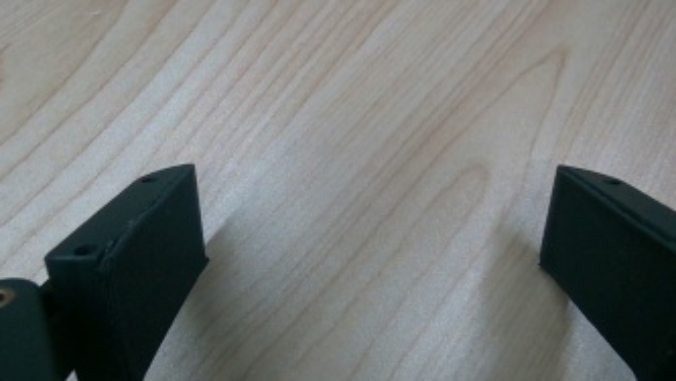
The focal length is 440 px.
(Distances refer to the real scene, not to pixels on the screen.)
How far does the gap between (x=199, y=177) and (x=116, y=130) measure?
2.8cm

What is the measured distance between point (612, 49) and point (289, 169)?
0.102 meters

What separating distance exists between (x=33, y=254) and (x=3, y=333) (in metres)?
0.058

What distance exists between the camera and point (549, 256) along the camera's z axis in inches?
3.84

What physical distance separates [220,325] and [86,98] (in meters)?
0.075

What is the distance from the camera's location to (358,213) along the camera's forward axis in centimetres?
10.6

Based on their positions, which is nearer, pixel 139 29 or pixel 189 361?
pixel 189 361

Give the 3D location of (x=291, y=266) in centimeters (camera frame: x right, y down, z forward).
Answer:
(-1.1, 1.7, 10.1)

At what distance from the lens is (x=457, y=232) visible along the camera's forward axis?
0.342 ft

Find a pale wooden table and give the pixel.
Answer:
(346, 75)

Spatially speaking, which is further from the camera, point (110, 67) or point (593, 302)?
point (110, 67)

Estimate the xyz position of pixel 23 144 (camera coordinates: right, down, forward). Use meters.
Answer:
(-0.082, -0.012, 0.115)

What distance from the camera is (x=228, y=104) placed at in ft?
0.394

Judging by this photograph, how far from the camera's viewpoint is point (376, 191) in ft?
0.357

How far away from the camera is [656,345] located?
6.6cm

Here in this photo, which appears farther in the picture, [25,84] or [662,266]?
[25,84]

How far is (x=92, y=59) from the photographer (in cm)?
12.7

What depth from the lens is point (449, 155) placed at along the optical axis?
11.3 centimetres
